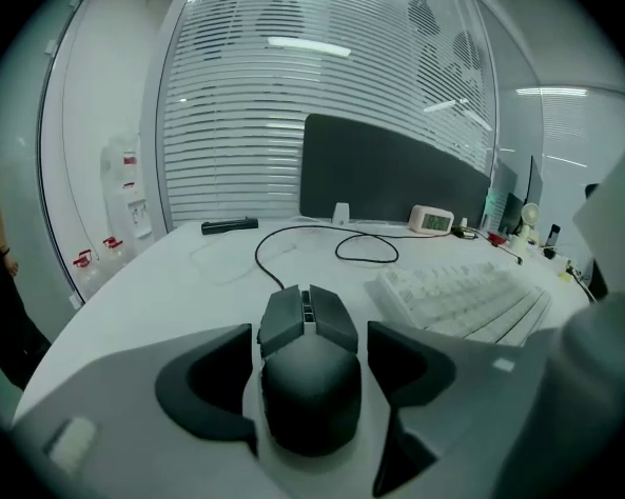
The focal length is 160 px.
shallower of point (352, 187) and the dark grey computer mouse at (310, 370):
The dark grey computer mouse at (310, 370).
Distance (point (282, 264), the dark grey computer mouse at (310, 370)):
16 cm.
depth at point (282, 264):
22 cm.
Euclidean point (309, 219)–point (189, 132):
37 cm.
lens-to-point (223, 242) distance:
26 cm.
